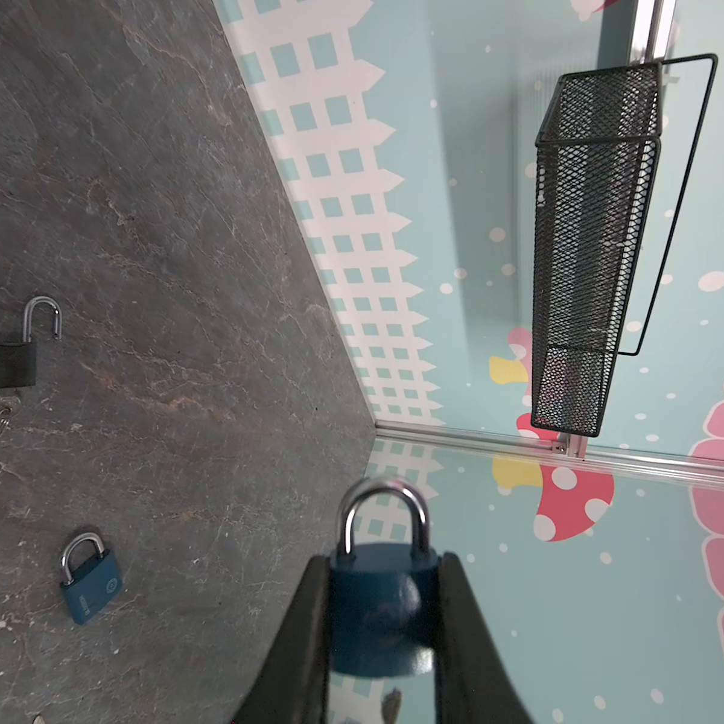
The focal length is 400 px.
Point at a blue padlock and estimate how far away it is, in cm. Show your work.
Position in the image: (90, 586)
Opposite edges: (72, 539), (102, 607)
Apparent size = sqrt((102 - 72)^2 + (607 - 539)^2) = 74 px
Real size ≈ 6.0 cm
Depth = focal length * real size / apparent size = 400 * 6.0 / 74 = 32.4 cm
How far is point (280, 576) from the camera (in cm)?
59.2
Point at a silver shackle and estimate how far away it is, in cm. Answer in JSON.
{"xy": [384, 484], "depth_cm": 9.1}
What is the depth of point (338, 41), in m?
0.46
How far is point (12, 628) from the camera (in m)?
0.28
